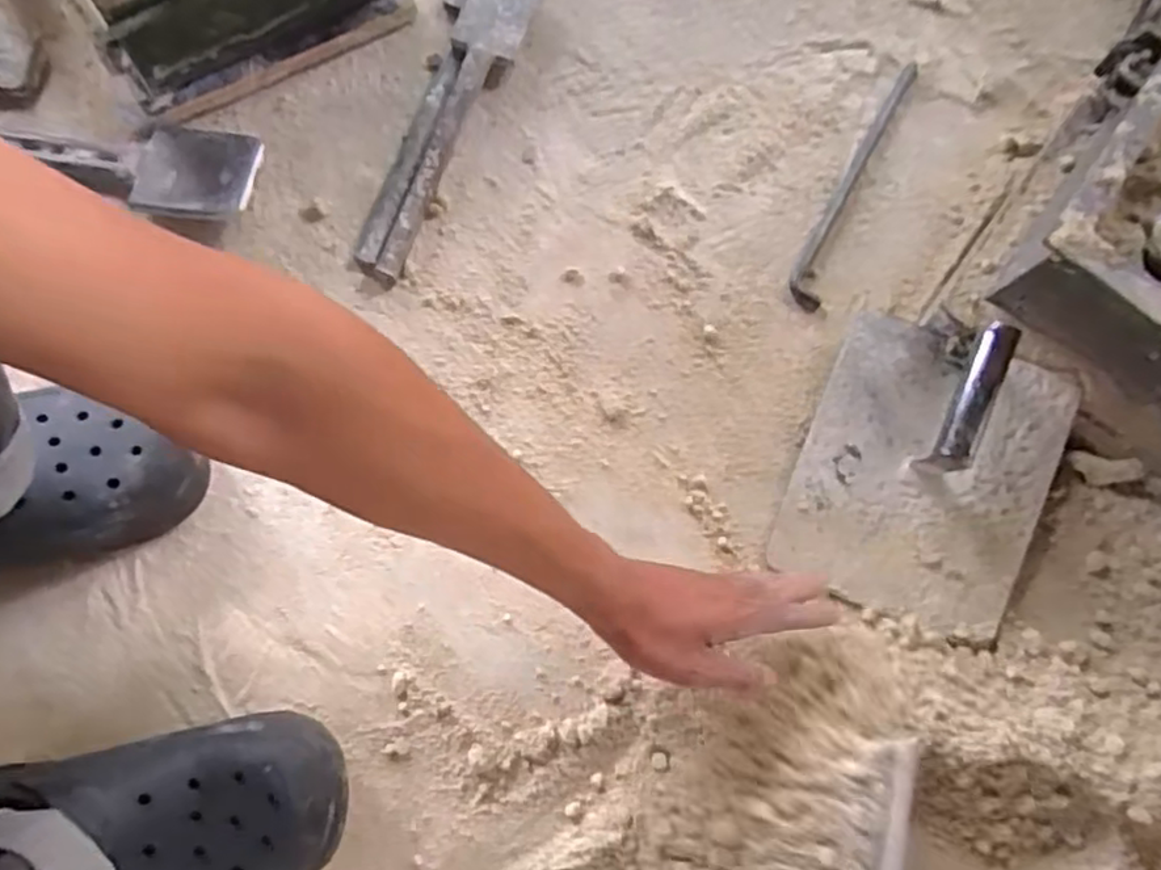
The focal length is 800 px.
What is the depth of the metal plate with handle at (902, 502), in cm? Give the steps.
Opposite edges: (1026, 361), (926, 633)
True size ≈ 20.0 cm
Size in the image = √((1026 − 926)² + (633 − 361)²) = 290 px
Distance = focal length × true size ÷ size in the image = 800 × 20.0 ÷ 290 = 55.2 cm
